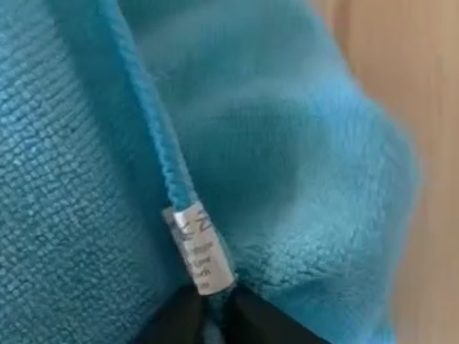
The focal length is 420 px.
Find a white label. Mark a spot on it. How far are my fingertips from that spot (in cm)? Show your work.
Where the fingertips would meet: at (220, 305), depth ≈ 11.0 cm
White label: at (203, 248), depth ≈ 9.7 cm
Ahead = object depth - fingertip depth = 9.7 - 11.0 = -1.3 cm
Right of the fingertips ≈ -0.5 cm
Down from the fingertips ≈ -1.5 cm
Distance = √(ahead² + right² + down²) = √((-1.3)² + (-0.5)² + (-1.5)²) = 2.0 cm
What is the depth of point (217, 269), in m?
0.098
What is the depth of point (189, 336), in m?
0.075
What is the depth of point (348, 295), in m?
0.108
